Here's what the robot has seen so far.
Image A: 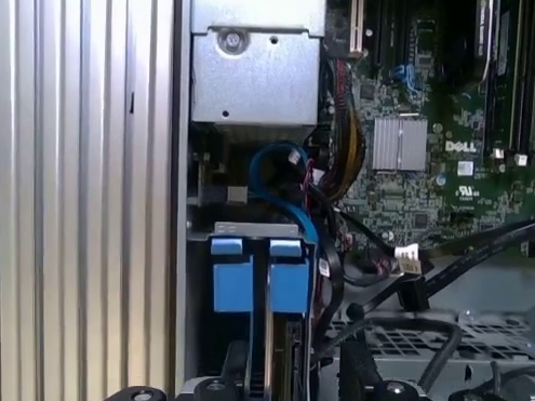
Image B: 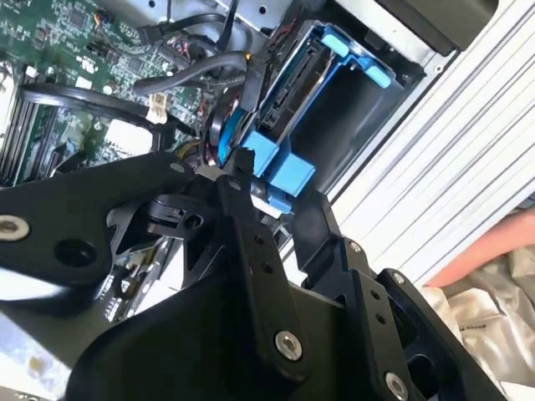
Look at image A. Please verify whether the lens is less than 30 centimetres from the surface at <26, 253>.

no

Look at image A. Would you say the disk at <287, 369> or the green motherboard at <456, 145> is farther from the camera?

The green motherboard lies farther out.

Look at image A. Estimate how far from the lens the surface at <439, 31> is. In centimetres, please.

35.9 centimetres.

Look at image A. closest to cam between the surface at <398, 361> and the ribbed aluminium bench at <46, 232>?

Looks like the surface at <398, 361>.

